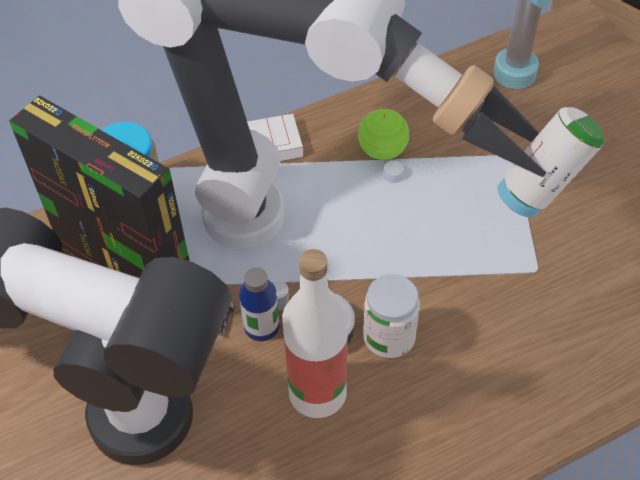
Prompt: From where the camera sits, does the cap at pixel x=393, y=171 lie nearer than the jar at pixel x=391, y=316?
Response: No

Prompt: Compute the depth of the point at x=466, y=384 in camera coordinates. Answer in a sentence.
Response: I'd estimate 4.1 ft.

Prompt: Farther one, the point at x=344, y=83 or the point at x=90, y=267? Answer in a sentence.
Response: The more distant is the point at x=344, y=83.

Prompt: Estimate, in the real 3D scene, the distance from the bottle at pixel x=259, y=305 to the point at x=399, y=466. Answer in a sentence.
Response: It comes to 0.9 ft.

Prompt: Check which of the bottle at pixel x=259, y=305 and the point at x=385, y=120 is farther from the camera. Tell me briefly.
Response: The point at x=385, y=120.

